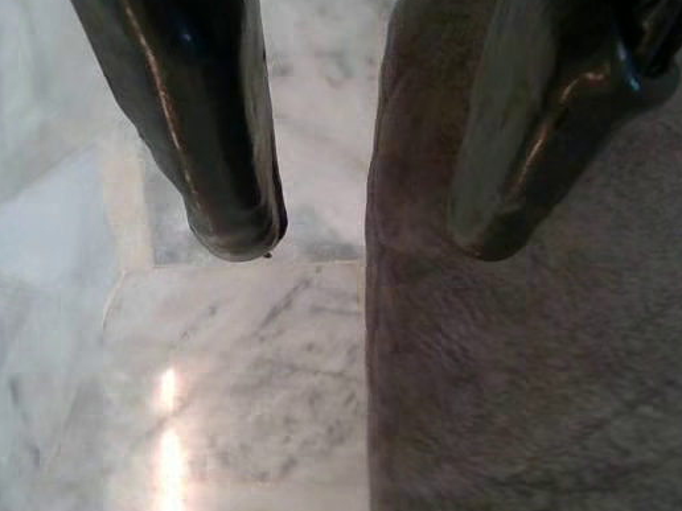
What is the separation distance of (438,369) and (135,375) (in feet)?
2.416

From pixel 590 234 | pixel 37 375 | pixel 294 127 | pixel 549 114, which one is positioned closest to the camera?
pixel 549 114

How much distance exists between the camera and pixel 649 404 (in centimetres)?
10.3

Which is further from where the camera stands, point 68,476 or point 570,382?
point 68,476

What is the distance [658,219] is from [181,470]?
798 millimetres

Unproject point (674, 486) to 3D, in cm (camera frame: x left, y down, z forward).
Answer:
(-6.8, 4.7, 10.3)

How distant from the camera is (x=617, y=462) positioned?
0.340 ft

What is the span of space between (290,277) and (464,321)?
0.586 metres

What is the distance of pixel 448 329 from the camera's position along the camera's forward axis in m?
0.112

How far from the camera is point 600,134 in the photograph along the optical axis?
60 millimetres

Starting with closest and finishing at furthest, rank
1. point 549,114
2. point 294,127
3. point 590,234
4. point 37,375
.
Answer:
point 549,114
point 590,234
point 294,127
point 37,375

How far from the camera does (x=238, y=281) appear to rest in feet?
2.315

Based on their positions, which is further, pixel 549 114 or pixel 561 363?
pixel 561 363

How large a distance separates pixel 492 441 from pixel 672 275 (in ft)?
0.165

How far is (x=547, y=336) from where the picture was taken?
107 mm

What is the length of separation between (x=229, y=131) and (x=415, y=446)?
84 mm

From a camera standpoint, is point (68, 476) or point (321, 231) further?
point (68, 476)

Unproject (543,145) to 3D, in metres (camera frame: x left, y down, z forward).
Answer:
(-0.025, -0.013, 0.063)

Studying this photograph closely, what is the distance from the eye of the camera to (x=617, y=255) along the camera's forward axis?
0.103 metres

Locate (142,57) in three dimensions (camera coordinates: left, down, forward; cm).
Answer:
(2.1, -2.1, 5.5)

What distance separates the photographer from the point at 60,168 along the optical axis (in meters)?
0.747

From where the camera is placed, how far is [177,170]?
6.7 centimetres

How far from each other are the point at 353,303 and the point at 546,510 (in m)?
0.576
